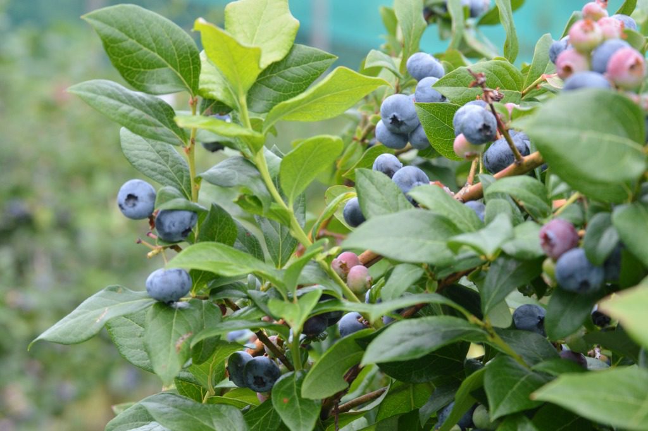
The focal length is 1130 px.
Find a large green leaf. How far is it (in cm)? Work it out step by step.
Pixel: (325, 98)
Edge pixels: (263, 124), (383, 80)
Size in the image = sqrt((383 - 263)**2 + (124 - 80)**2) = 128 px
True size ~ 4.5 cm
Depth = focal length * true size / size in the image = 1130 * 4.5 / 128 = 39.7 cm
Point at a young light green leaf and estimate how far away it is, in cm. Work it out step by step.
Pixel: (95, 314)
Edge pixels: (29, 347), (145, 292)
Size in the image = sqrt((145 - 29)**2 + (347 - 292)**2) = 128 px
True size ~ 4.5 cm
Depth = focal length * true size / size in the image = 1130 * 4.5 / 128 = 39.7 cm
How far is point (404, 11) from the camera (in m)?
0.52
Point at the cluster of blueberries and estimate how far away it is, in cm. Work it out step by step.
Pixel: (166, 231)
Edge pixels: (140, 180), (180, 297)
Size in the image = sqrt((180 - 140)**2 + (297 - 180)**2) = 124 px
True size ~ 4.4 cm
Depth = focal length * true size / size in the image = 1130 * 4.4 / 124 = 40.1 cm
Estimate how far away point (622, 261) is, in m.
0.33
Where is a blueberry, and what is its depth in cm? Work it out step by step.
Pixel: (578, 272)
Edge pixels: (558, 259), (600, 287)
Size in the image = sqrt((600 - 558)**2 + (287 - 259)**2) = 50 px
True size ~ 1.5 cm
Depth = focal length * true size / size in the image = 1130 * 1.5 / 50 = 33.9 cm
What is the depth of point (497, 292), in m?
0.36
